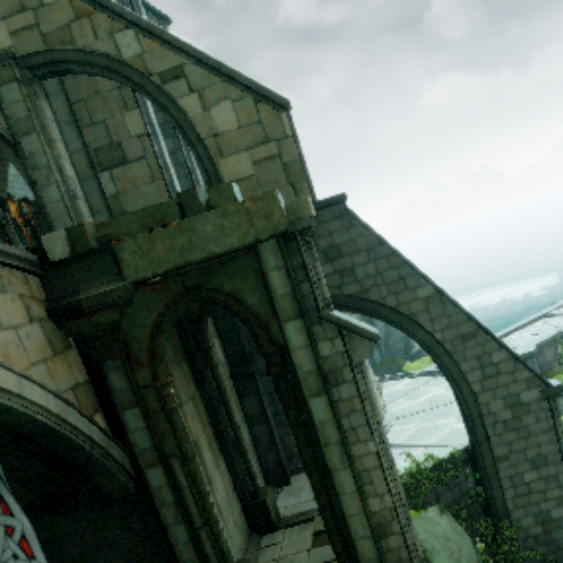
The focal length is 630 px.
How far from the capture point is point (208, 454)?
14650 millimetres

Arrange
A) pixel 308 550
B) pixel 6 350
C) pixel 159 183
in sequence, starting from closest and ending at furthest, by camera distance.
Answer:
1. pixel 6 350
2. pixel 308 550
3. pixel 159 183

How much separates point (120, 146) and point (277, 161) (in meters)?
6.59

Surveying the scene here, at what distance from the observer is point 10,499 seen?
834 cm

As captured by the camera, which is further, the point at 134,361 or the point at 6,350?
the point at 134,361

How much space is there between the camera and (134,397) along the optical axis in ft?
38.3

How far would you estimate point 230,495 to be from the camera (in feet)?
49.7

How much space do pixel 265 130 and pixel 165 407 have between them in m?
6.92

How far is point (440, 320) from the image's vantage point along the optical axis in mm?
15039

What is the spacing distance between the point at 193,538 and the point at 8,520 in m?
4.42

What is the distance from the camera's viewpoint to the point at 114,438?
466 inches

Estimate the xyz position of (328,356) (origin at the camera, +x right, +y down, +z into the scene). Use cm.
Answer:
(88, 141, 1137)

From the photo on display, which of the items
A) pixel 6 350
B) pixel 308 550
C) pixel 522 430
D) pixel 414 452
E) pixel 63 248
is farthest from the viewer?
pixel 414 452

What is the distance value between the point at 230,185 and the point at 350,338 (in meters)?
3.35

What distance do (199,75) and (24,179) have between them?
10879 mm

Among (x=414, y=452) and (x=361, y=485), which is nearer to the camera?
(x=361, y=485)

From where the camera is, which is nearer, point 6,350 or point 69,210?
point 6,350

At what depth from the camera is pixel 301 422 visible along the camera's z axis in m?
11.6

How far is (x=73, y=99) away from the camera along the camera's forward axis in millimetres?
19849

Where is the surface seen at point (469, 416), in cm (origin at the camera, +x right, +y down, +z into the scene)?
(478, 345, 1521)

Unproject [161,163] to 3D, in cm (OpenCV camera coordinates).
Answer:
(-344, -327, 1971)

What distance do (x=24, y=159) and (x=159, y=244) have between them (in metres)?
6.05

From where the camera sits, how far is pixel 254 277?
11407 millimetres
